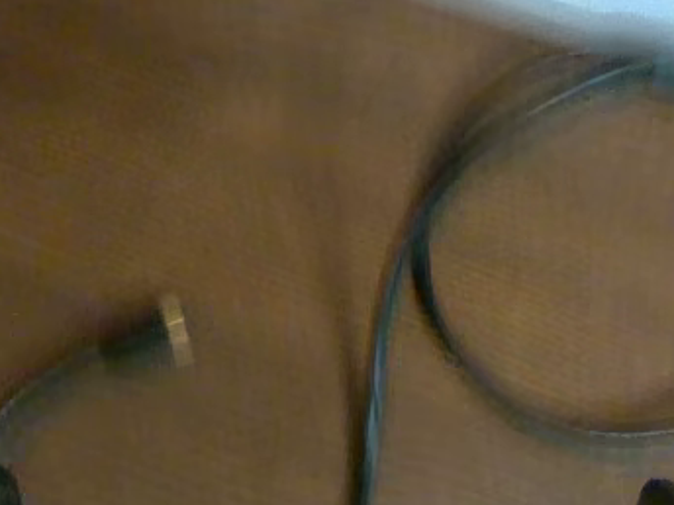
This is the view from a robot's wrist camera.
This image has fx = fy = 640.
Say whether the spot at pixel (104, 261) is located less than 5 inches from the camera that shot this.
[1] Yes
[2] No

[2] No

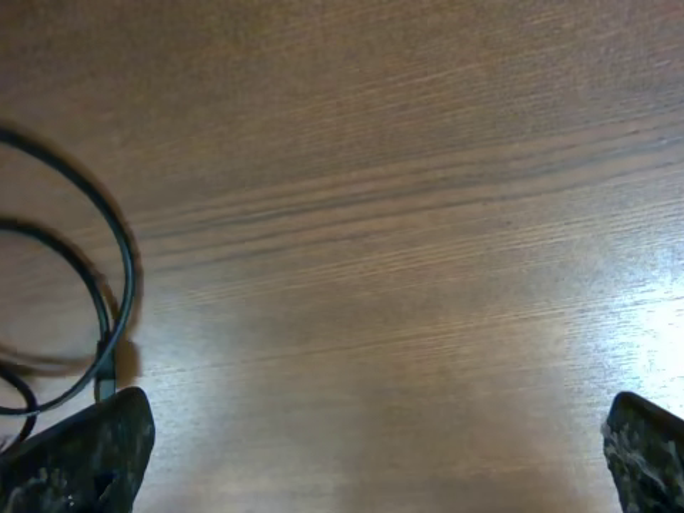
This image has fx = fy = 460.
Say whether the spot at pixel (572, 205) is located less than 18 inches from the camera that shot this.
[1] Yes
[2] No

[1] Yes

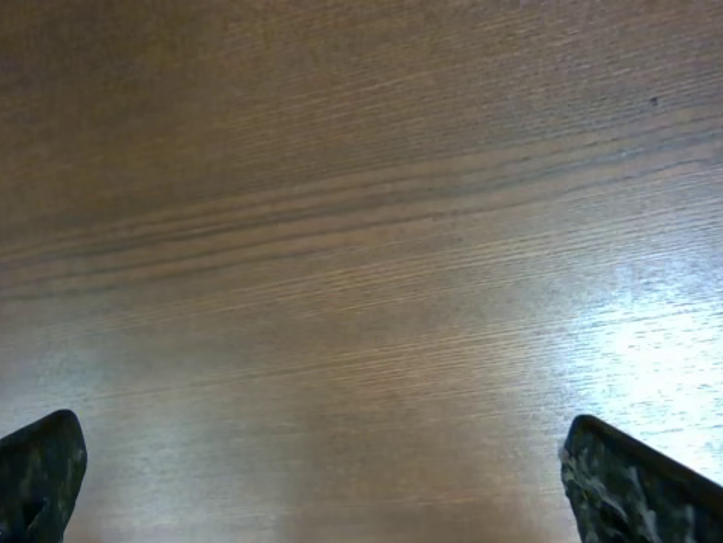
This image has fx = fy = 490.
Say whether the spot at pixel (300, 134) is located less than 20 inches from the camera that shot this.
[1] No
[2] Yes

[2] Yes

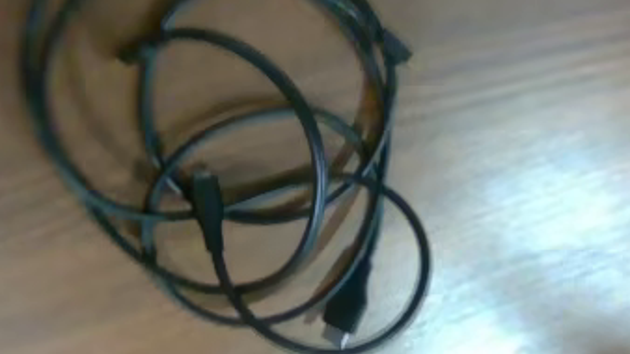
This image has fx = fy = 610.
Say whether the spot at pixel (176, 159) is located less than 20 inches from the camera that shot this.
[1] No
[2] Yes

[2] Yes

